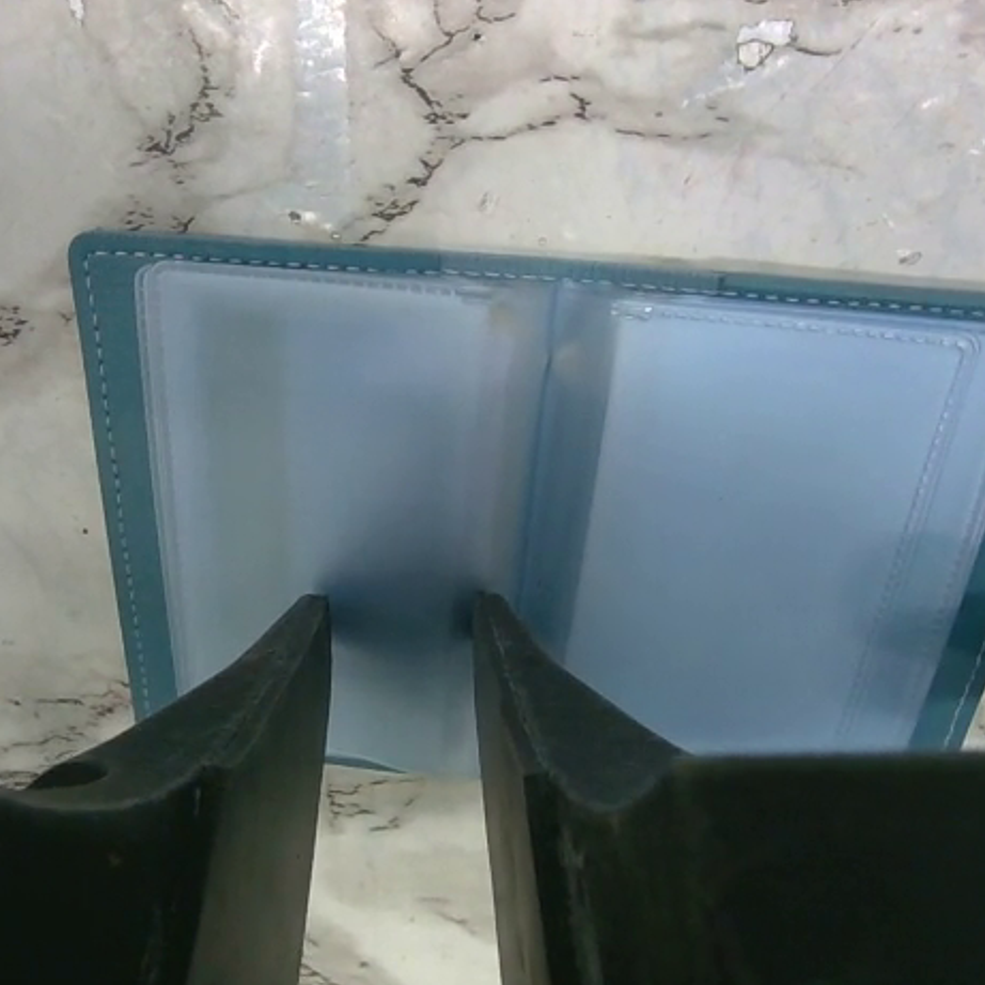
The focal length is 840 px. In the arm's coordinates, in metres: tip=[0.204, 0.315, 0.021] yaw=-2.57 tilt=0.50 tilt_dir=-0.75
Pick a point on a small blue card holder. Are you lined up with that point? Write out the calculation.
Small blue card holder: at (757, 498)
Where the gripper would land: (406, 606)
Offset right in the image ~ 0.058 m
Offset up in the image ~ 0.023 m
Image right, in the arm's axes = (cos(yaw), sin(yaw)) = (cos(-2.57), sin(-2.57)) = (-0.841, -0.541)
Image up, in the arm's axes = (-sin(yaw), cos(yaw)) = (0.541, -0.841)
Move = offset right * image right + offset up * image up = 0.058 * (-0.841, -0.541) + 0.023 * (0.541, -0.841) = (-0.036, -0.051) m
New position = tip + move = (0.204, 0.315) + (-0.036, -0.051) = (0.168, 0.264) m
Distance to move = sqrt((-0.036)**2 + (-0.051)**2) = 0.062 m
Lined up (within 0.02 m)? 0.062 >= 0.02, so no
